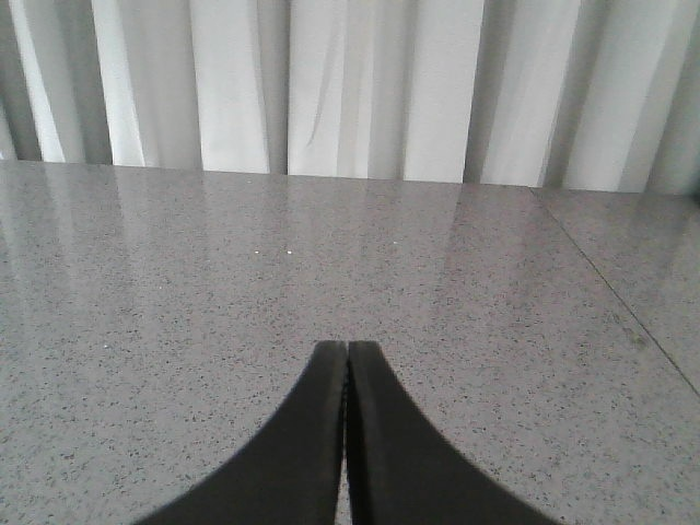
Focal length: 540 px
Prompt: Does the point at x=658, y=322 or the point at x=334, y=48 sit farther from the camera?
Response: The point at x=334, y=48

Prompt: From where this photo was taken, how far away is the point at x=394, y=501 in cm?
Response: 6.0 cm

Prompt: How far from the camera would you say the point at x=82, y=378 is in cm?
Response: 42.5 cm

